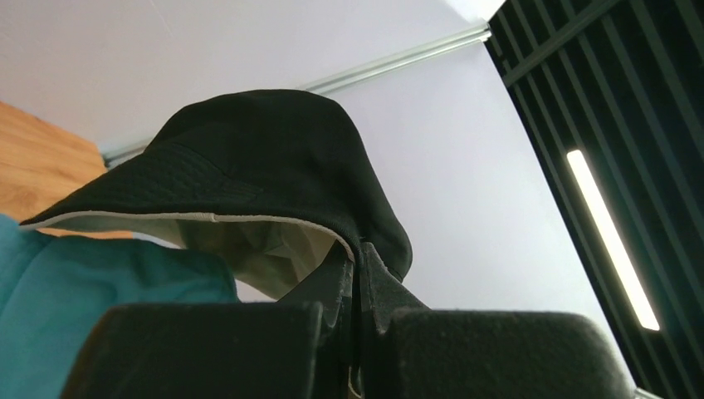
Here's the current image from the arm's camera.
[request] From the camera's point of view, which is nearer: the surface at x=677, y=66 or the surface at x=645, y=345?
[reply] surface at x=677, y=66
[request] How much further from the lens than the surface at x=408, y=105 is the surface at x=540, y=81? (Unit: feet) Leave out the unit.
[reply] 4.4
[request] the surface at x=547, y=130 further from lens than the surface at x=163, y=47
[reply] Yes.
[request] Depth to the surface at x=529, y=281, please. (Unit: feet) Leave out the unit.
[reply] 2.9
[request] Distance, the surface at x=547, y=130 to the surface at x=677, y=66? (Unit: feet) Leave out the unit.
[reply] 2.6
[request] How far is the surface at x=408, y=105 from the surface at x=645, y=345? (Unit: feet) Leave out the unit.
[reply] 8.0
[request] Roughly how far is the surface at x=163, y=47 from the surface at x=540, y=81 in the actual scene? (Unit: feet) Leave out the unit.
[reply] 7.5
